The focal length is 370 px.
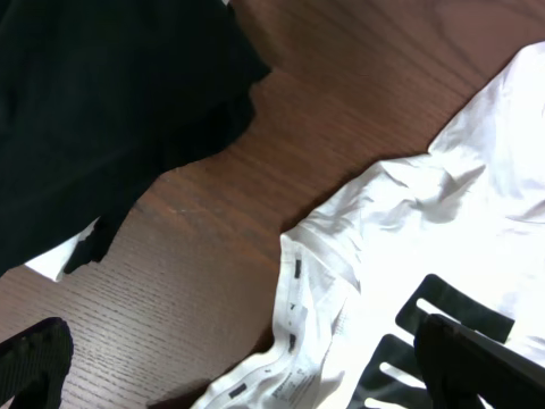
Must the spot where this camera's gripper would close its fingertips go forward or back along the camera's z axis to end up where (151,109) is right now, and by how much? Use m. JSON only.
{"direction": "forward", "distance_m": 0.091}

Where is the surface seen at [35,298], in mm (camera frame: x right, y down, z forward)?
(-167, 66, 246)

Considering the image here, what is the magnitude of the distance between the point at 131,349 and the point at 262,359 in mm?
97

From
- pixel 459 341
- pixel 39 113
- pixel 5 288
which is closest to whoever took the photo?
pixel 459 341

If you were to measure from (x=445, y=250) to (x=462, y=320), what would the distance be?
0.06 meters

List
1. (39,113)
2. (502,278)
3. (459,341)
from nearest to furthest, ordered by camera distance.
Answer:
(459,341) < (39,113) < (502,278)

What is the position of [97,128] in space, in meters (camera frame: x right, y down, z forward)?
(-0.087, -0.038, 0.177)

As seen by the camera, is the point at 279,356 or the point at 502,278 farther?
the point at 502,278

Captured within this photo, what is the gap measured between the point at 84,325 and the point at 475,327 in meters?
0.30

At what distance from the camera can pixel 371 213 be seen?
0.961ft

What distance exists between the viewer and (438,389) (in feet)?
0.29

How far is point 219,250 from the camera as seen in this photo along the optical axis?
27.2 centimetres

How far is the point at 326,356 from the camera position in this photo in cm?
28.1

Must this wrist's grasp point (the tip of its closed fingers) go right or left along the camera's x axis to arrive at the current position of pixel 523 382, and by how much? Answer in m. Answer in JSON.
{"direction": "right", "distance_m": 0.052}

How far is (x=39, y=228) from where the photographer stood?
18.1 cm

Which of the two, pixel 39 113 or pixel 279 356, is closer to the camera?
pixel 39 113

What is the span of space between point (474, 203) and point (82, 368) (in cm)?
32.4

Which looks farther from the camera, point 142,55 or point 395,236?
point 395,236

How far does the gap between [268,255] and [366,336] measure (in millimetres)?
100

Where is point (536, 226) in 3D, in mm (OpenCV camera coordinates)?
(219, 19, 322)

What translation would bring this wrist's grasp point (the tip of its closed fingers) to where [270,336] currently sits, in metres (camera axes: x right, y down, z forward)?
(0.006, 0.066, 0.185)

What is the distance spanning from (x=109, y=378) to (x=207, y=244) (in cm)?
11.9

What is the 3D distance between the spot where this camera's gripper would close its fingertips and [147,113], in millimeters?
134

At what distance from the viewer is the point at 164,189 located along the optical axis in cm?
26.5

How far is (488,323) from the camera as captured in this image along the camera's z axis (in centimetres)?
31.2

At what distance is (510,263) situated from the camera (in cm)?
31.7

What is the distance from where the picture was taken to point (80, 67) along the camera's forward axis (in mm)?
176
